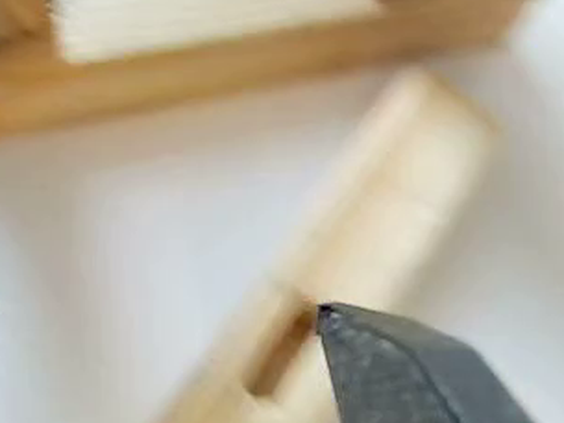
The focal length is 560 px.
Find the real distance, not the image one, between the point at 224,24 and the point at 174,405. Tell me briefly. 10.8 cm
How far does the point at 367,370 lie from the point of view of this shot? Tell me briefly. Depth: 8.4 cm.
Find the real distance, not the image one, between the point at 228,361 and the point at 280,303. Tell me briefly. Just about 1.9 cm.
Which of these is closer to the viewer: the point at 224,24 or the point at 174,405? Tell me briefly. The point at 174,405, by the look of it.
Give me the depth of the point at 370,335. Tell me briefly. Close to 8.4 cm.
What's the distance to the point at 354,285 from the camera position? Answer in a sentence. I'd estimate 14.4 cm.
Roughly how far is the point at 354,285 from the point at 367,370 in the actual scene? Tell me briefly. Just about 6.0 cm.
